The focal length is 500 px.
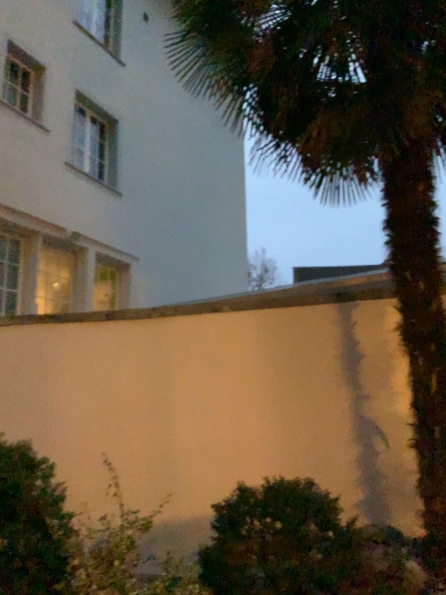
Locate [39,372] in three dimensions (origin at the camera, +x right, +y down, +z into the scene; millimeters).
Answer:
(-1717, 759, 4688)

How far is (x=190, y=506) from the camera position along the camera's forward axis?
12.9 ft

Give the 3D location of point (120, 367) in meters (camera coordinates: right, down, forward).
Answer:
(-0.92, 0.69, 4.51)

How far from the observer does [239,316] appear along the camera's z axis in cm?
430

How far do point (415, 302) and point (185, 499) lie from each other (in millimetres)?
2323

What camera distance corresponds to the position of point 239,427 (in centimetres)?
409

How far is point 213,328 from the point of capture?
4.35 m

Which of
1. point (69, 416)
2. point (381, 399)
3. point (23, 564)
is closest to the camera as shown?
point (23, 564)

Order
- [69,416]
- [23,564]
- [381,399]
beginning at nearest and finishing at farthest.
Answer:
[23,564]
[381,399]
[69,416]

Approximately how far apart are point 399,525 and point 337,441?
2.28 ft

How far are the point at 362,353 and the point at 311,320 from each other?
48 centimetres

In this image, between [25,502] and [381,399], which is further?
[381,399]

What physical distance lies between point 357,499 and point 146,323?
7.42 feet

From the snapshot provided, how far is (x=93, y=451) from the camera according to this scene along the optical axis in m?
4.31

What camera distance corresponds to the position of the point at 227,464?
4.00 m

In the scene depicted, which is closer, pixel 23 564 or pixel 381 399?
pixel 23 564

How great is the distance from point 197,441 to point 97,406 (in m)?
0.98

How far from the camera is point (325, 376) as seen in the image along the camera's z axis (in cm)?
400

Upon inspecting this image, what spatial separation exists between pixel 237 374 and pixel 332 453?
98 centimetres

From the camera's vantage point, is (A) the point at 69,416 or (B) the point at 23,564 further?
(A) the point at 69,416

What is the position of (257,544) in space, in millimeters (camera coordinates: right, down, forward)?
(170, 1199, 2365)

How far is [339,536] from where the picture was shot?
7.77ft

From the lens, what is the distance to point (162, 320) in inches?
177
